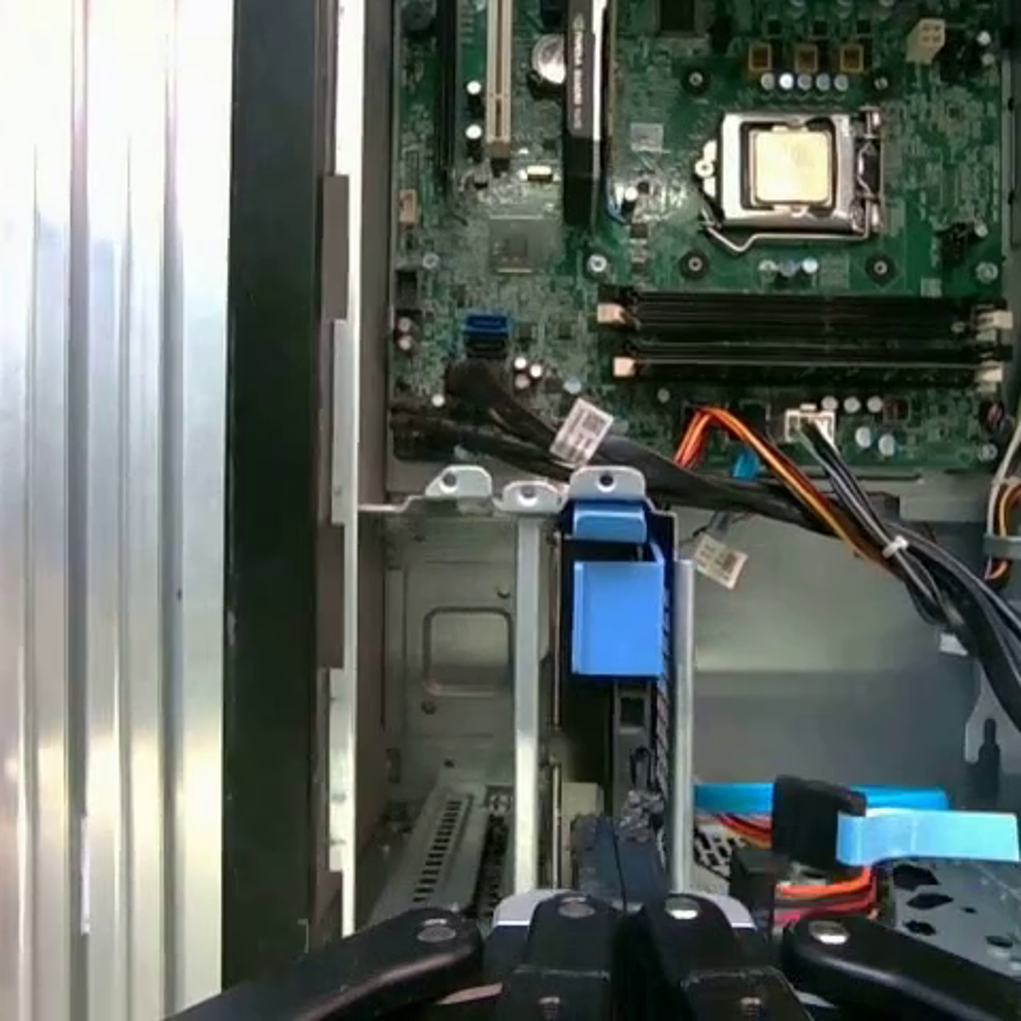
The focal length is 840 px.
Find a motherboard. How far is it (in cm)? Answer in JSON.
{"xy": [673, 207], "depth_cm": 33.7}
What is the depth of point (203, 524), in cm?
35.1
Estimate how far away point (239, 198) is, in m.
0.177
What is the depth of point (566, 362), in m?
0.335
